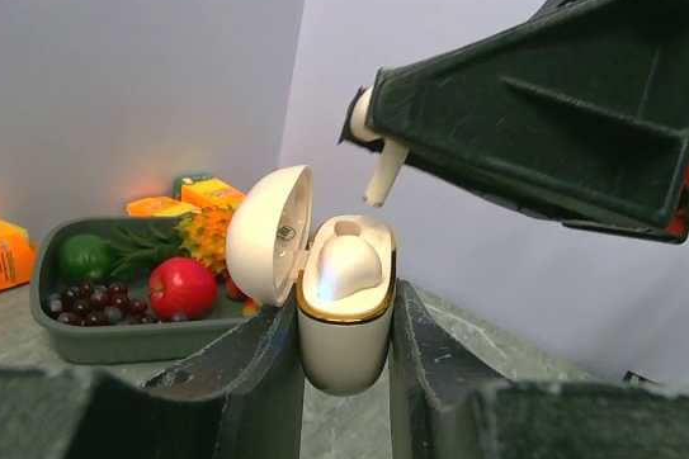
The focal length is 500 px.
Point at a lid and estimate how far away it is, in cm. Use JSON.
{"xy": [268, 230], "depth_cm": 10.3}
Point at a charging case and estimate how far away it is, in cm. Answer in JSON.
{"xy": [341, 270], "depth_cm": 11.0}
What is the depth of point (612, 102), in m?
0.127
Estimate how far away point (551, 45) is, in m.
0.123
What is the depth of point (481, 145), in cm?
12.1
